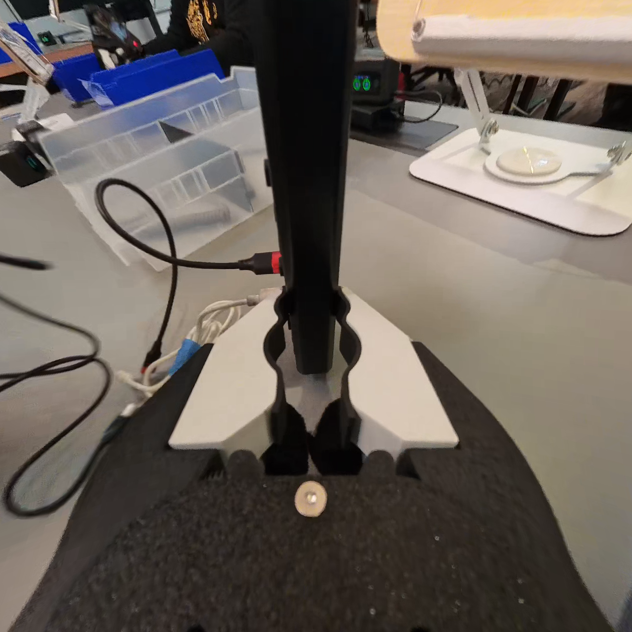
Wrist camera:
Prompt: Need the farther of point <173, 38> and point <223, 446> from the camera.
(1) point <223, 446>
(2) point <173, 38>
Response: 2

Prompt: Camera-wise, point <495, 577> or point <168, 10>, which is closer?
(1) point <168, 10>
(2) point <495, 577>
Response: 2

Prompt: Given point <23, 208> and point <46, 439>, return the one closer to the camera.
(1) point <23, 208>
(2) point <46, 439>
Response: 2

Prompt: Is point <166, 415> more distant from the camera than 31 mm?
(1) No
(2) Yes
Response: 2

